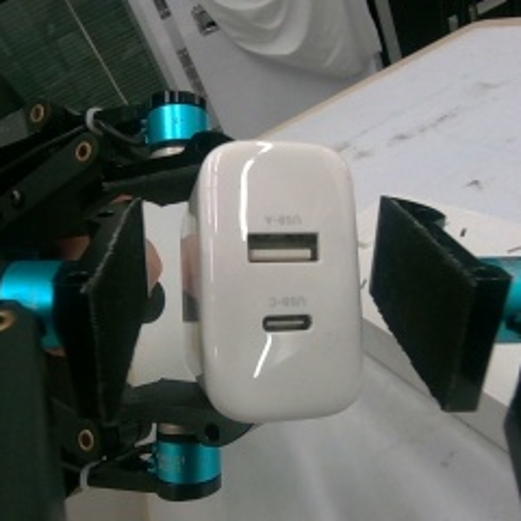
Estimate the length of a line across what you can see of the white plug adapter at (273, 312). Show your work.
Actual size ~ 5.2 cm
Edges: (262, 142), (280, 419)
Size in the image = sqrt((280 - 262)**2 + (419 - 142)**2) = 278 px
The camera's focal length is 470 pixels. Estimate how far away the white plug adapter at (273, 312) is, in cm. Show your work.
Depth = focal length * actual size / size in the image = 470 * 5.2 / 278 = 8.8 cm
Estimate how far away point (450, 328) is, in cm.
8.0
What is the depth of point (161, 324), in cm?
34.0
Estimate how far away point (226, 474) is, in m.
0.215
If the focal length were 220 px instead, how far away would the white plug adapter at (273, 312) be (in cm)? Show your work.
Depth = focal length * actual size / size in the image = 220 * 5.2 / 278 = 4.1 cm
